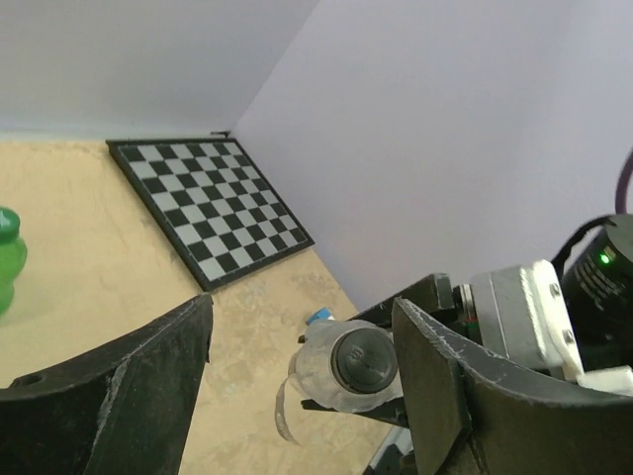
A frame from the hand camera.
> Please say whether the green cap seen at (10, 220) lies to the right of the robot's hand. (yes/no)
no
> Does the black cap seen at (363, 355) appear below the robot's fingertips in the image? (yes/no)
Yes.
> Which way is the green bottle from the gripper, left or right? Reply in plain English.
Hmm, left.
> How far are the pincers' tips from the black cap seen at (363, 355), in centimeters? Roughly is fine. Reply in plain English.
I estimate 5 cm.
